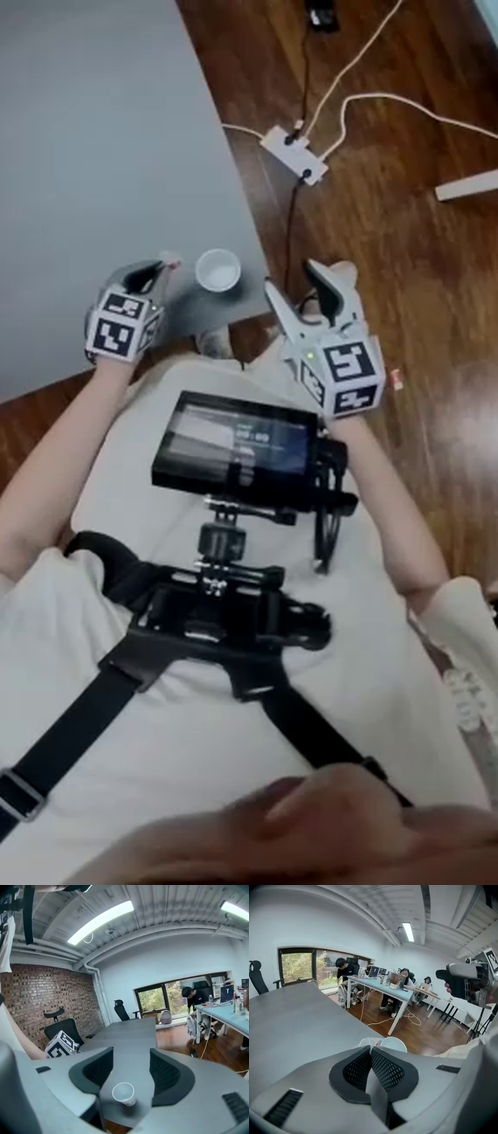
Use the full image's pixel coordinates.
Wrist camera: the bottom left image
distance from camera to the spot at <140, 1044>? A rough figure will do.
0.57 m or so.

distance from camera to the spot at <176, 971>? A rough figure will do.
1.72 m or so.

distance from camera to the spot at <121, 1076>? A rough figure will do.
0.33 m or so.

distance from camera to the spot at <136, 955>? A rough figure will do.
1.94 m or so.

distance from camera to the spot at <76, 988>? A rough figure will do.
1.96 m or so.

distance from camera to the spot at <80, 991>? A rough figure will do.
2.04 m or so.

